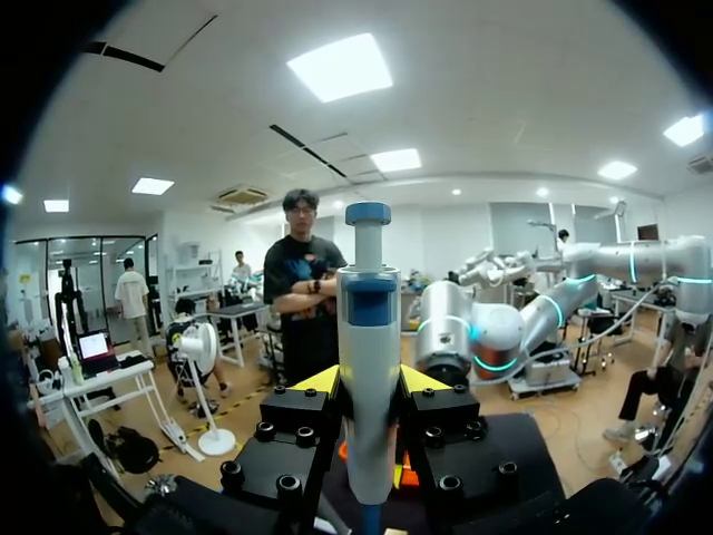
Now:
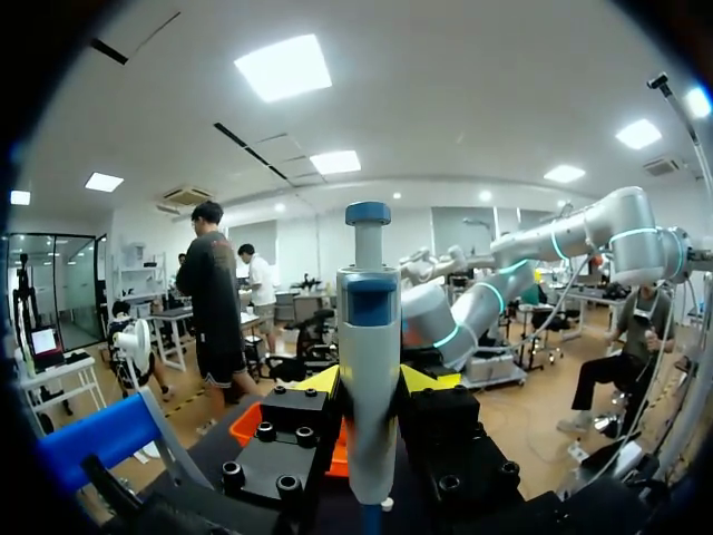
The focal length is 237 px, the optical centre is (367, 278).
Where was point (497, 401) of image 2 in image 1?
[551, 406]
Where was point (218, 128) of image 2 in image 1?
[274, 130]
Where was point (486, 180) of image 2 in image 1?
[541, 176]
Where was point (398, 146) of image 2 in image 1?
[458, 144]
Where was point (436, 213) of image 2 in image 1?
[493, 209]
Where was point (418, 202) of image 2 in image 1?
[477, 198]
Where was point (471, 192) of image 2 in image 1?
[528, 188]
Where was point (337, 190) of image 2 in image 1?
[397, 187]
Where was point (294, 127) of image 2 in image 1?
[354, 127]
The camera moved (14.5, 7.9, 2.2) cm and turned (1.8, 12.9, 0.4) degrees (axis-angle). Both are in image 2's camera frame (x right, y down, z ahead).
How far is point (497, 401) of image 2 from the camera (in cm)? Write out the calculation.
Match in image 1: (551, 406)
Lens distortion: too large to triangulate
Depth by eye ≈ 157.7 cm
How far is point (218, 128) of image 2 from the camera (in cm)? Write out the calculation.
Match in image 1: (274, 130)
Lens distortion: too large to triangulate
Depth by eye ≈ 160.5 cm
